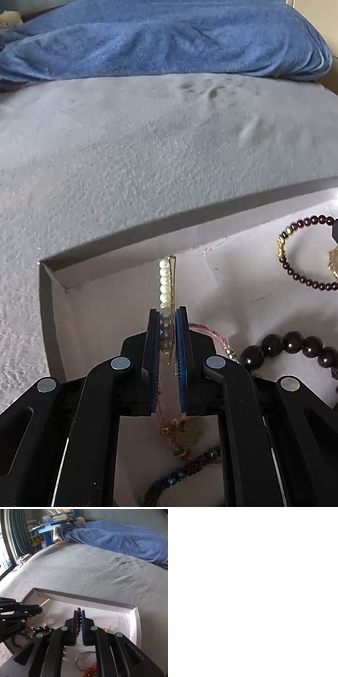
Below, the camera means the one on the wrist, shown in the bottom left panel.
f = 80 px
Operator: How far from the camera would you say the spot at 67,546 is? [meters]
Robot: 0.649 m
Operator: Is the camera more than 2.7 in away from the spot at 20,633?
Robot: Yes
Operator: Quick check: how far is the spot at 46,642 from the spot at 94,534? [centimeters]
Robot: 87.8 cm
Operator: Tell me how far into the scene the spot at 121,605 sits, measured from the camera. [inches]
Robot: 6.7 in
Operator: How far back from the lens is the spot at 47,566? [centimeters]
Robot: 37.5 cm
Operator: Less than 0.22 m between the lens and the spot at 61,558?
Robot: No
